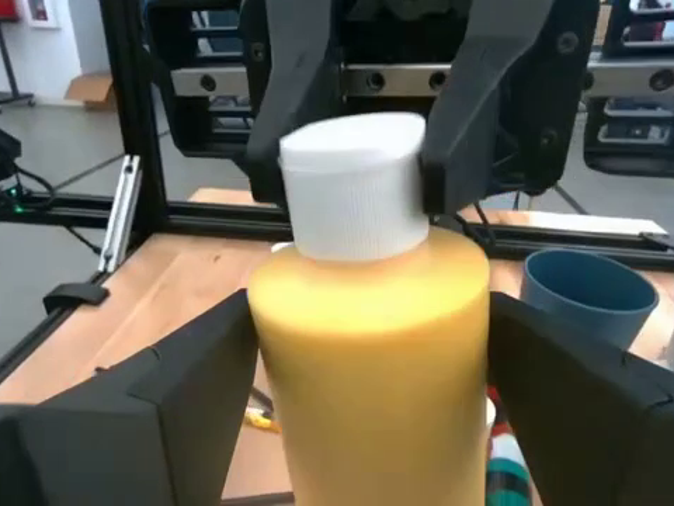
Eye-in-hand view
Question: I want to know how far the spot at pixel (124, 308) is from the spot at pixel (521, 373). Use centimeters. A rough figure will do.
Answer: 46 cm

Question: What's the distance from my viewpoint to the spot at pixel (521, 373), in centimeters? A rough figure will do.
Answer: 9 cm

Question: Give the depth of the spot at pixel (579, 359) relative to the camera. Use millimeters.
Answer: 71 mm

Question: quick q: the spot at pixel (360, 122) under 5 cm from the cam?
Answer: nope

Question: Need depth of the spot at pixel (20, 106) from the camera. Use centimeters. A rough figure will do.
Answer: 489 cm

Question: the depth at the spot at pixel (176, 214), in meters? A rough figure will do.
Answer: 0.65 m

